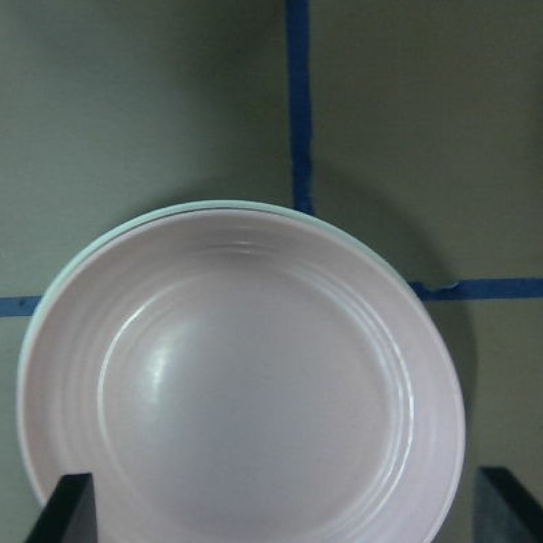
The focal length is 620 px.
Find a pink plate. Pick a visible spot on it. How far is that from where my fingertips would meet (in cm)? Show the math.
Where the fingertips would meet: pixel (279, 483), depth ≈ 16.0 cm
Pink plate: pixel (247, 379), depth ≈ 32.6 cm
Ahead = object depth - fingertip depth = 32.6 - 16.0 = 16.6 cm
Right of the fingertips ≈ -0.5 cm
Down from the fingertips ≈ 0.5 cm
Straight-line distance = sqrt(ahead^2 + right^2 + down^2) = sqrt(16.6^2 + (-0.5)^2 + 0.5^2) = 16.6 cm
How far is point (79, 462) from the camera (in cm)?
31.4
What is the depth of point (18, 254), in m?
0.321
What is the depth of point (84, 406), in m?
0.317
